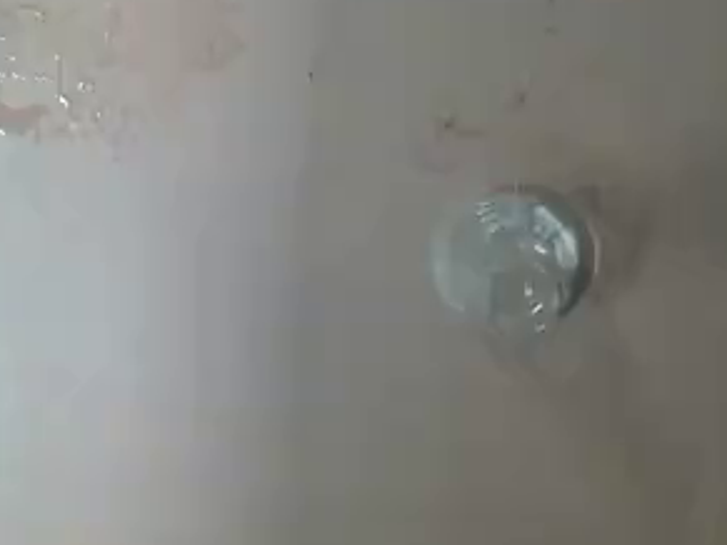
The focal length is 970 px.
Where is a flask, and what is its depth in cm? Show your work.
Location: (510, 261)
Opposite edges: (438, 226), (586, 287)
Span in pixels = sqrt((586 - 438)**2 + (287 - 226)**2) = 160 px
Physical span ~ 9.7 cm
Distance = focal length * physical span / span in pixels = 970 * 9.7 / 160 = 58.8 cm
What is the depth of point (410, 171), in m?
0.582
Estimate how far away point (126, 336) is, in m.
0.608
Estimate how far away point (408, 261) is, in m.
0.592
